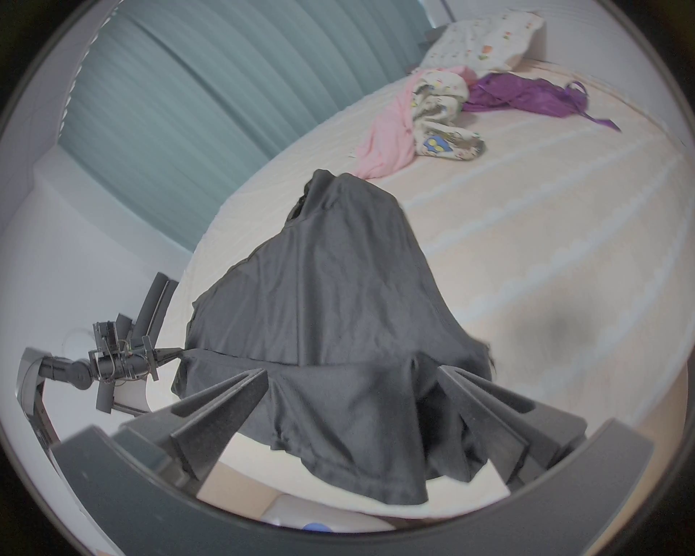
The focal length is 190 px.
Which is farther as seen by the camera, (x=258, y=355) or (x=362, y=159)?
(x=362, y=159)

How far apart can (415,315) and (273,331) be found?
18.1 centimetres

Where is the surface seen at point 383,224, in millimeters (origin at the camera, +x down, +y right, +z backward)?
(-64, 44, -220)

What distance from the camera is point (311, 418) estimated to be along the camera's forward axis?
0.451 ft

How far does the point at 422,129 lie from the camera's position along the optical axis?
24.8cm

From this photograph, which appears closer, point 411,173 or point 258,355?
point 258,355

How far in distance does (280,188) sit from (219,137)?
1316 mm

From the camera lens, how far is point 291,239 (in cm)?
32.7

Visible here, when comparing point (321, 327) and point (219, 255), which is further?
point (219, 255)

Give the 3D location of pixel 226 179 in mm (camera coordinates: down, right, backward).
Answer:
(-912, -1119, -1429)

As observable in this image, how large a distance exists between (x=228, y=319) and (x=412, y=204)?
1.212 ft

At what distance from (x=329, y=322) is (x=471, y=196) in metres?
0.22

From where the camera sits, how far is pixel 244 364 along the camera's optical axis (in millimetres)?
224

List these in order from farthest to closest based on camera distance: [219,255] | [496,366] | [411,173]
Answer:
[219,255] → [411,173] → [496,366]

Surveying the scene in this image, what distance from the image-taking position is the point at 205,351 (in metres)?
0.30

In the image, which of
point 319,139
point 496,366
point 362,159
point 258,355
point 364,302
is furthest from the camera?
point 319,139

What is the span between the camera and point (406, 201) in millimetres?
233

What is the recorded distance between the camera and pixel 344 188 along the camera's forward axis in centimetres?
29.3

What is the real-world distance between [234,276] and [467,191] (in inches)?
18.09

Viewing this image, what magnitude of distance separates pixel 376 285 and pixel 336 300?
0.05 metres

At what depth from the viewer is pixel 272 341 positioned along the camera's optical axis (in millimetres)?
226

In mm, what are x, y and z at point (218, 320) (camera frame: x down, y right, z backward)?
(88, -268, -341)

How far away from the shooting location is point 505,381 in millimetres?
98
